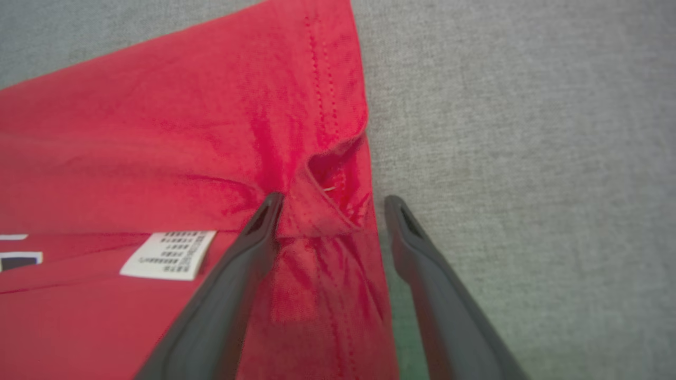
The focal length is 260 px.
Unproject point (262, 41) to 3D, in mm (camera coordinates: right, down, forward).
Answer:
(-31, -61, 106)

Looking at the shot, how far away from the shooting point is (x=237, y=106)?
106mm

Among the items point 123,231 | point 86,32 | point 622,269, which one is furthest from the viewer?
point 86,32

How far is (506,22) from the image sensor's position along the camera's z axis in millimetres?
102

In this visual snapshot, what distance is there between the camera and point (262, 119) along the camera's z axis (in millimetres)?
105

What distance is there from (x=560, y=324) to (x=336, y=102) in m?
0.111

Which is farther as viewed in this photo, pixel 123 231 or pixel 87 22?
pixel 87 22

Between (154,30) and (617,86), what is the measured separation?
202 millimetres

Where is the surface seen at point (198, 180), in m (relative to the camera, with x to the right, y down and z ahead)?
(-0.056, -0.003, 0.104)

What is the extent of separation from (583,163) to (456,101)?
50mm

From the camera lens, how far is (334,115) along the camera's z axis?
101mm

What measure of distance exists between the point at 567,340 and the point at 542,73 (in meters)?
0.096

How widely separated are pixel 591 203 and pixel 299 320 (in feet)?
0.365

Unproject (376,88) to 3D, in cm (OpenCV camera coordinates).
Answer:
(1.6, -4.0, 10.4)

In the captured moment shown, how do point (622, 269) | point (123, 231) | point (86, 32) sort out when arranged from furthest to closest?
point (86, 32) > point (123, 231) > point (622, 269)

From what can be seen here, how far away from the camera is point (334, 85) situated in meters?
0.103

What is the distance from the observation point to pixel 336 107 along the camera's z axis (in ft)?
0.333

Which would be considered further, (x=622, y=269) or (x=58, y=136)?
(x=58, y=136)

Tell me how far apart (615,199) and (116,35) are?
23.0 centimetres

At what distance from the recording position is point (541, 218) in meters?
0.089

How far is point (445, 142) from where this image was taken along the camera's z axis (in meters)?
0.097

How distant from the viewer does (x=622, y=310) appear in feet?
0.266

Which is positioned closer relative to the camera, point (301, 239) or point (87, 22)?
point (301, 239)
